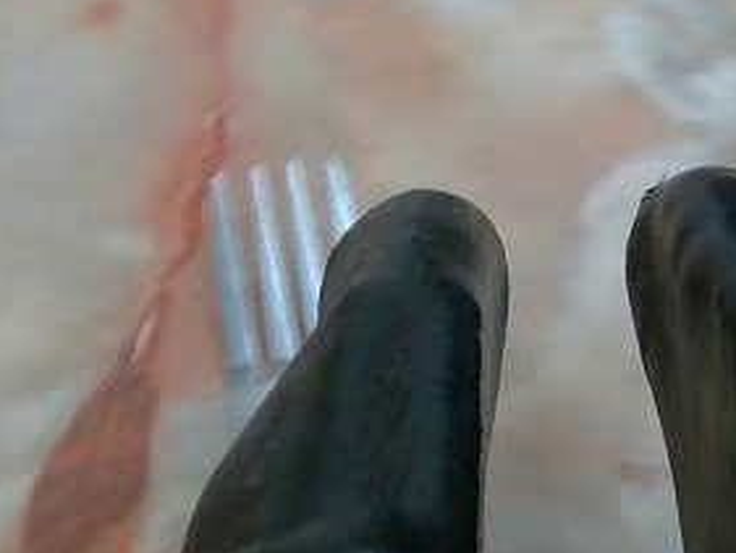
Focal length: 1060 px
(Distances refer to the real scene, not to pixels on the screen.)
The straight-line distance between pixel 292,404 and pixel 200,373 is 0.09 m.
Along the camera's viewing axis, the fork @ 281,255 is 0.18 m out.
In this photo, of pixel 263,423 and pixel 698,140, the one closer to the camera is pixel 263,423.
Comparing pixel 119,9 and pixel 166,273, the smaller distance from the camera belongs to pixel 166,273.
